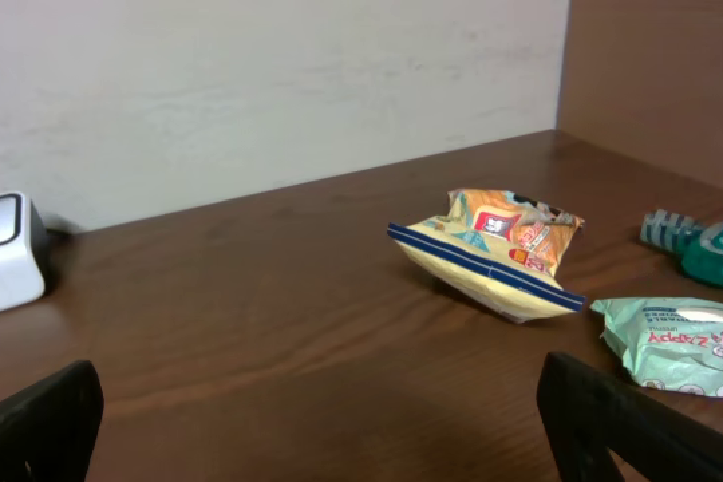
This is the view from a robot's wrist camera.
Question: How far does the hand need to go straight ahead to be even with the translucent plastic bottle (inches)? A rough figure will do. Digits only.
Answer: 9

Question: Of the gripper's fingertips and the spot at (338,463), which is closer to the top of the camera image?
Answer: the gripper's fingertips

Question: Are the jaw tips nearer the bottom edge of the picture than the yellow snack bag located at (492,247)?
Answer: yes

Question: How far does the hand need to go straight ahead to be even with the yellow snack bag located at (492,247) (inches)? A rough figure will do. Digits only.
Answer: 9

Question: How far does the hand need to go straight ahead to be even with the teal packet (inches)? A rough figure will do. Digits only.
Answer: 6

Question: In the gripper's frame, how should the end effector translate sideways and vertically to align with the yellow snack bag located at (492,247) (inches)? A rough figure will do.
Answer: right by 5 / down by 3

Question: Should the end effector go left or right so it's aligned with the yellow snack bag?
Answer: right

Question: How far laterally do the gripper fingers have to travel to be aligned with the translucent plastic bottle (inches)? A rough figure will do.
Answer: right by 12

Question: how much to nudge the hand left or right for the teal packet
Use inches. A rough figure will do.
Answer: right by 9

